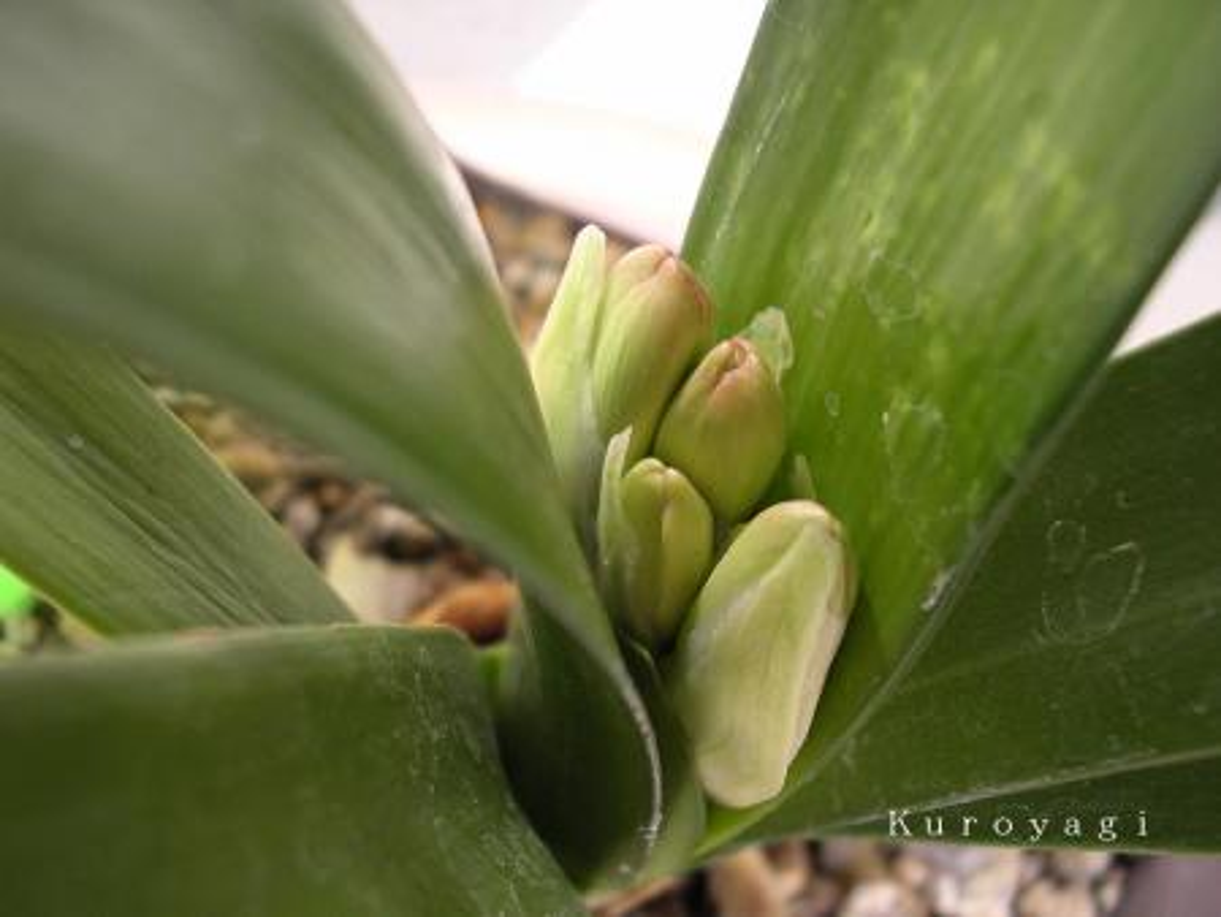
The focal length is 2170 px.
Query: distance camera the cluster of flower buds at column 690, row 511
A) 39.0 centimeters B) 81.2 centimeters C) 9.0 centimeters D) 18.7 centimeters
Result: D
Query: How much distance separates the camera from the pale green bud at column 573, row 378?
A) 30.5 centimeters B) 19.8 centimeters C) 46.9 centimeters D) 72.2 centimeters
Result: B
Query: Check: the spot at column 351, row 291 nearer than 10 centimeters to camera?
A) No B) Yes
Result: A
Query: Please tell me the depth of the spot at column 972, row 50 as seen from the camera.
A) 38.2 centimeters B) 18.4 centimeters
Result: B
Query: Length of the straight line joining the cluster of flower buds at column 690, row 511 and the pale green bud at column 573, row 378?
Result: 1.9 centimeters
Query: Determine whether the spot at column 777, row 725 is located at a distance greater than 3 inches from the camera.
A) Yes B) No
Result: A
